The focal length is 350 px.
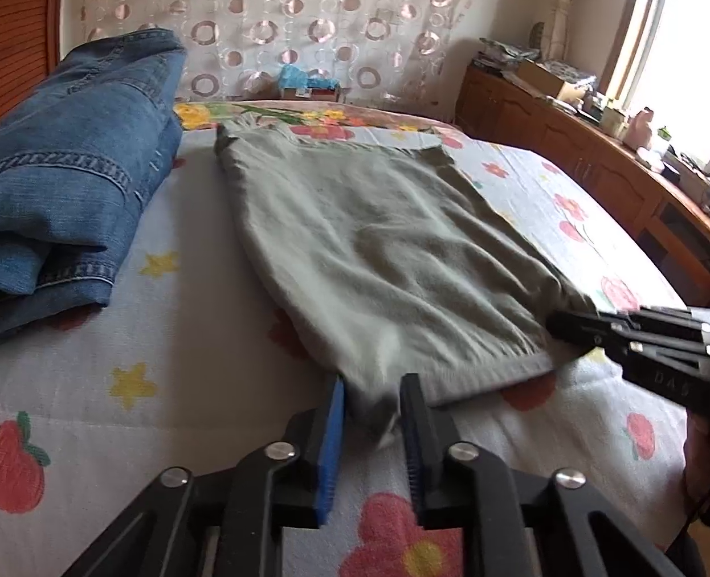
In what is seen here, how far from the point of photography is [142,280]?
0.17 meters

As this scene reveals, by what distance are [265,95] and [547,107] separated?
144.2cm

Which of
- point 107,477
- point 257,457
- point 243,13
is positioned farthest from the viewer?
point 243,13

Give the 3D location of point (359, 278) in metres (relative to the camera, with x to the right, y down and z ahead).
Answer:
(0.002, -0.005, 0.174)

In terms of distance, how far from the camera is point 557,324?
170 mm

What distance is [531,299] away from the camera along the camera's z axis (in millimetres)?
185

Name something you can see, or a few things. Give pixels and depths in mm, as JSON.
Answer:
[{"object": "flowered bed sheet", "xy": [154, 350], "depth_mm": 142}, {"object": "low wooden cabinet", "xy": [580, 145], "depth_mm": 1176}]

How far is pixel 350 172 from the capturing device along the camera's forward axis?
0.25 metres

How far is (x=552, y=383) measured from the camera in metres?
0.17

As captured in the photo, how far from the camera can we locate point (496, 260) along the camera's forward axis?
0.20 m

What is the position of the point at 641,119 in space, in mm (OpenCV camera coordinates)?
(1213, -745, 991)

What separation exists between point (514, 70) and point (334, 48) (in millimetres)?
978

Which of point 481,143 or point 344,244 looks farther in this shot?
point 481,143

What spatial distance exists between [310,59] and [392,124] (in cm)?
82.7

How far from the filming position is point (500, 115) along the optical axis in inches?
62.65

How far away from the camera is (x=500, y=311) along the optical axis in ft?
0.58

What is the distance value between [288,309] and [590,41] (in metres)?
2.18

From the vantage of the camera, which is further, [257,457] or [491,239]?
[491,239]
